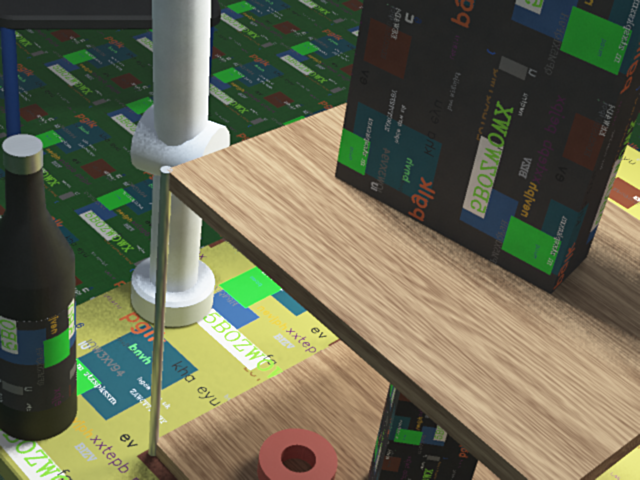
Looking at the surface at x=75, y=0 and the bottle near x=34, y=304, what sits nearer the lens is the bottle near x=34, y=304.
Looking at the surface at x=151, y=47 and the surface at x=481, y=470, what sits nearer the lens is the surface at x=481, y=470.
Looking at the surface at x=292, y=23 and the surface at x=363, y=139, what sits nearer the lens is the surface at x=363, y=139.
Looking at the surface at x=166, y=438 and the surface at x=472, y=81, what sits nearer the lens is the surface at x=472, y=81.
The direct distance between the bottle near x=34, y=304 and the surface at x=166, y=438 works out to 190 mm.
